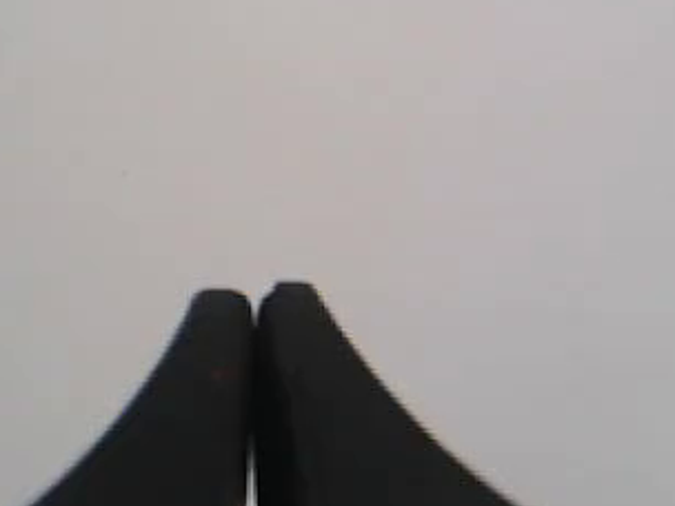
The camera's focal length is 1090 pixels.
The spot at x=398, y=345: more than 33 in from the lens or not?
No
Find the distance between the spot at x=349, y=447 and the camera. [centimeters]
Estimated at 8.5 cm.
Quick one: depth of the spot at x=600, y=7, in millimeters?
It's 573 mm away.
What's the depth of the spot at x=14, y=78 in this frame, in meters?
0.504 m or so.
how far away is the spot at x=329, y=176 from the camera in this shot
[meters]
Depth: 0.451 m.
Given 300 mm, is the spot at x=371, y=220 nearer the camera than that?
No
